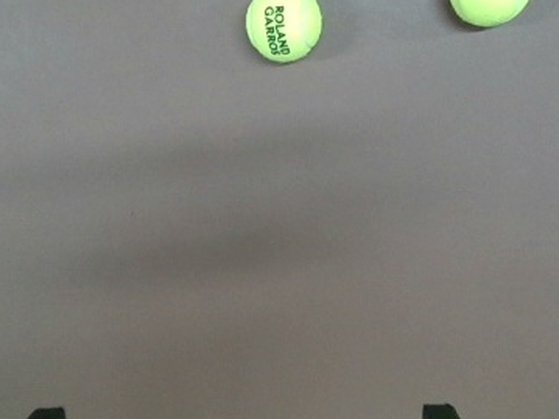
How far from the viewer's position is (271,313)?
2.139 ft

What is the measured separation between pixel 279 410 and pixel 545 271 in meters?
0.325

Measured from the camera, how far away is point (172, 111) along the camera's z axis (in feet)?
1.972

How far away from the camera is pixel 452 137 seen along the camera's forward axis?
0.582 m

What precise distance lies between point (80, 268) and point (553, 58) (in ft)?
1.722

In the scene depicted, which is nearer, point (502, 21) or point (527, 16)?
point (502, 21)

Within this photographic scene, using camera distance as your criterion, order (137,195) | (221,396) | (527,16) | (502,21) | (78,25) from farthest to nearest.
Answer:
1. (221,396)
2. (137,195)
3. (78,25)
4. (527,16)
5. (502,21)

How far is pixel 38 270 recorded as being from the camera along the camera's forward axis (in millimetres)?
664

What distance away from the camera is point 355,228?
61.7 cm

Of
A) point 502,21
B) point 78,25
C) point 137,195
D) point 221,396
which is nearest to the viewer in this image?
point 502,21

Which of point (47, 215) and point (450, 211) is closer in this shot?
point (450, 211)

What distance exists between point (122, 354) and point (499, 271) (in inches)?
16.54

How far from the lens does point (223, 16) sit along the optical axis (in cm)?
57.1

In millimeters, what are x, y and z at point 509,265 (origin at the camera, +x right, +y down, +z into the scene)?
(235, 57, 612)

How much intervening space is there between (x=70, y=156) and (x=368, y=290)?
339 millimetres

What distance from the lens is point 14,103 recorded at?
61.4 cm

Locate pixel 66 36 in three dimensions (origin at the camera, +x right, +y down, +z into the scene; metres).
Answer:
(-0.210, -0.171, 0.591)

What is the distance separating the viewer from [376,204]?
607mm

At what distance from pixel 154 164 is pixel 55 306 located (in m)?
0.205

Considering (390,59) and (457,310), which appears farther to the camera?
(457,310)

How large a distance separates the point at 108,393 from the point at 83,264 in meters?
0.160

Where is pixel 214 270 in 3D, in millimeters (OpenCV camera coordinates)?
(-69, 64, 644)

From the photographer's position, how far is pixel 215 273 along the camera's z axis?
645 mm
